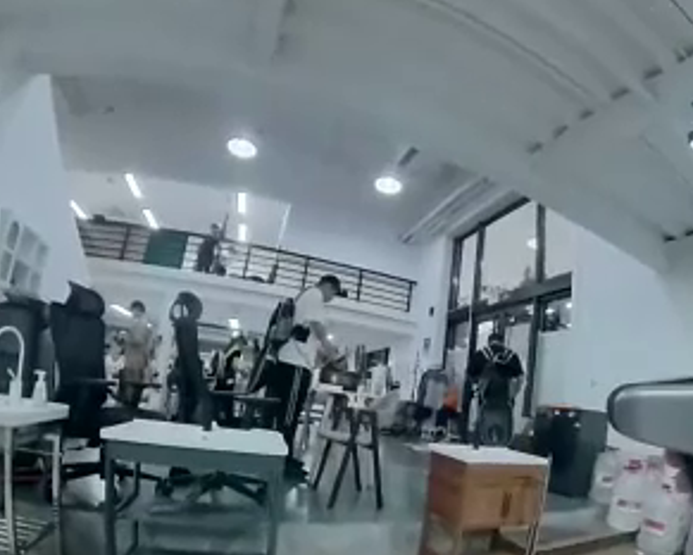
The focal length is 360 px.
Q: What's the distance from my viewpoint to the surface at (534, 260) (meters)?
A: 5.054 meters
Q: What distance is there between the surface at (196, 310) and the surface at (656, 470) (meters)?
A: 3.308 meters
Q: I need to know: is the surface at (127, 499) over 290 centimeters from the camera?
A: no
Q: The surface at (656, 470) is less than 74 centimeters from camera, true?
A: no
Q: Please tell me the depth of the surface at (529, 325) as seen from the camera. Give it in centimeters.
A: 473.8 centimeters
